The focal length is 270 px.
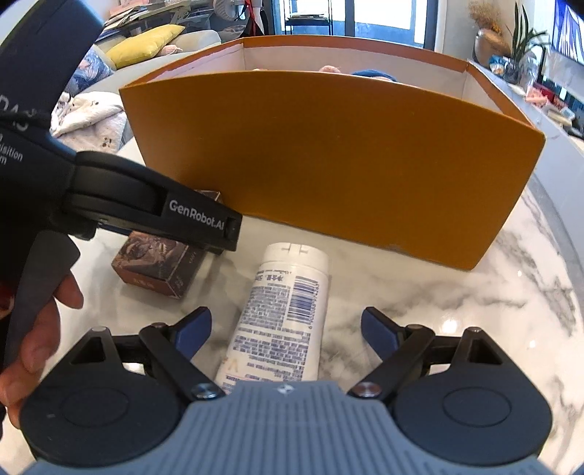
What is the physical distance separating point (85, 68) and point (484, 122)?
58.52 inches

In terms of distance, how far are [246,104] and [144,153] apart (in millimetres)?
122

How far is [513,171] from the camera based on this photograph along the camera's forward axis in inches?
4.30

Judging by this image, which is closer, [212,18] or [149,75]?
[149,75]

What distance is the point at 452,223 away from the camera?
6.04 inches

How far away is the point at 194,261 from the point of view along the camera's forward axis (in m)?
0.19

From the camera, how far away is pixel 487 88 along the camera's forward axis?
0.525 feet

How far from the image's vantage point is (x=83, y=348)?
0.07 meters

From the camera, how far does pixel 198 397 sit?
0.177 ft

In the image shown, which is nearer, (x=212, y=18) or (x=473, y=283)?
(x=473, y=283)

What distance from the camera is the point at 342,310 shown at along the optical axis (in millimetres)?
168

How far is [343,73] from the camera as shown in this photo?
290mm

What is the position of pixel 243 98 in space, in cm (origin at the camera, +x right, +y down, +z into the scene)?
(-2.5, -8.9, 14.7)

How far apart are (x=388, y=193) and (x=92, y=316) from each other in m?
0.23

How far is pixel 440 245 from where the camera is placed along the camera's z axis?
170 mm

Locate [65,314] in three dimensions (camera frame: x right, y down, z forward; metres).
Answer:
(-0.187, 0.058, 0.171)

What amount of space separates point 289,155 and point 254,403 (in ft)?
0.48

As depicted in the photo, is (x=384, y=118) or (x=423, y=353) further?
(x=384, y=118)

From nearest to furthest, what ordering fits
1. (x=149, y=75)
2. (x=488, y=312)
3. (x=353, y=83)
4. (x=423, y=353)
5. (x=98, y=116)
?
(x=423, y=353) < (x=353, y=83) < (x=488, y=312) < (x=149, y=75) < (x=98, y=116)

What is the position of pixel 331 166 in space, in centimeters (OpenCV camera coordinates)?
(2.8, -4.8, 16.2)

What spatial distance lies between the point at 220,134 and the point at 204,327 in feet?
0.42

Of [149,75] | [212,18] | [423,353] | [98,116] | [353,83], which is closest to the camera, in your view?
[423,353]

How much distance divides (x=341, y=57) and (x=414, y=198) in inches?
9.35
